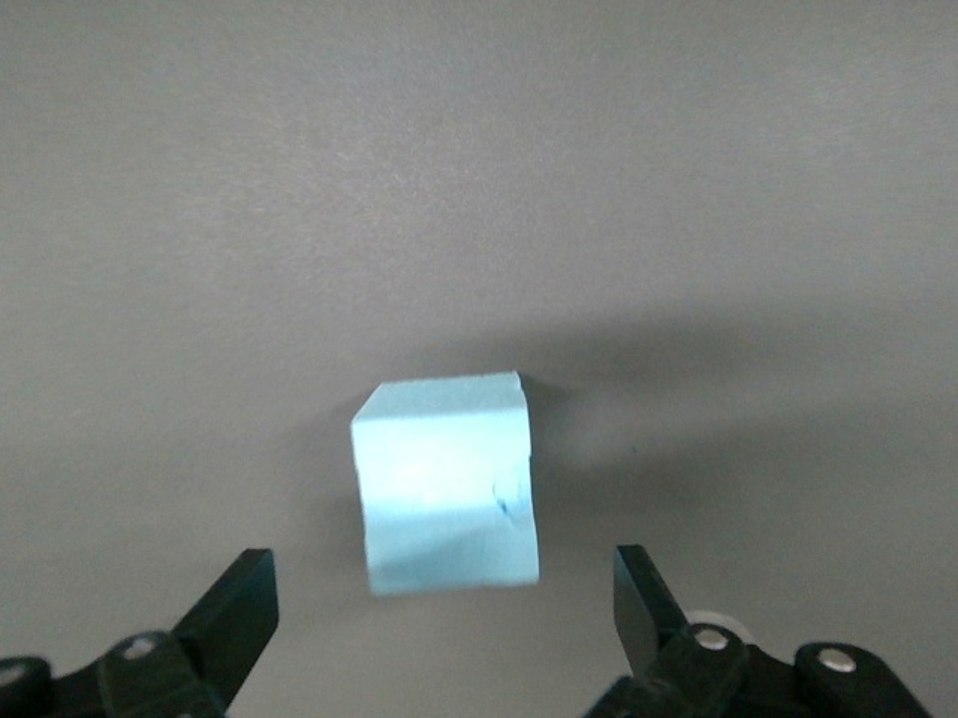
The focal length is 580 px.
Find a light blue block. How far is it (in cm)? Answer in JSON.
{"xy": [440, 445], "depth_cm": 18.6}
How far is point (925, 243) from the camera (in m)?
0.236
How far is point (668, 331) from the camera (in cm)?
24.1
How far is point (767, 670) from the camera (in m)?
0.103
